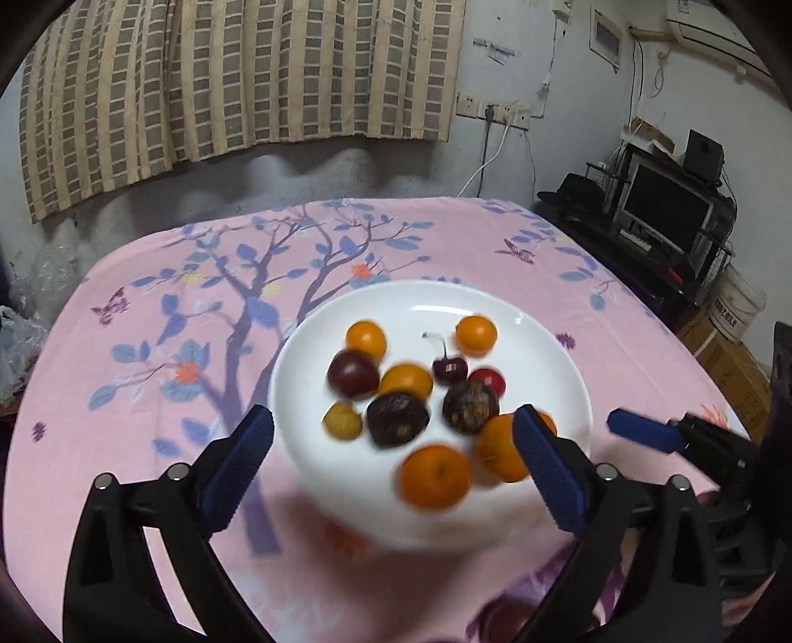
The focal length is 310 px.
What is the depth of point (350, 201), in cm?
51.0
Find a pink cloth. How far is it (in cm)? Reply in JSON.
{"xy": [161, 349], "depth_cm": 24.8}
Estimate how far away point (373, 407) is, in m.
0.197
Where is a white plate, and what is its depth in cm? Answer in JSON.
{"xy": [347, 479], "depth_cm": 18.2}
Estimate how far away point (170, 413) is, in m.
0.203
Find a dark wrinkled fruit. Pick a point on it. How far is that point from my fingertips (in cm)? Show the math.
Where the fingertips would meet: at (391, 404), depth ~ 13.1 cm
Dark wrinkled fruit: at (397, 418), depth ~ 19.2 cm
Ahead = object depth - fingertip depth = 19.2 - 13.1 = 6.1 cm
Right of the fingertips ~ 0.4 cm
Down from the fingertips ~ 2.6 cm
Distance = sqrt(ahead**2 + right**2 + down**2) = sqrt(6.1**2 + 0.4**2 + 2.6**2) = 6.6 cm
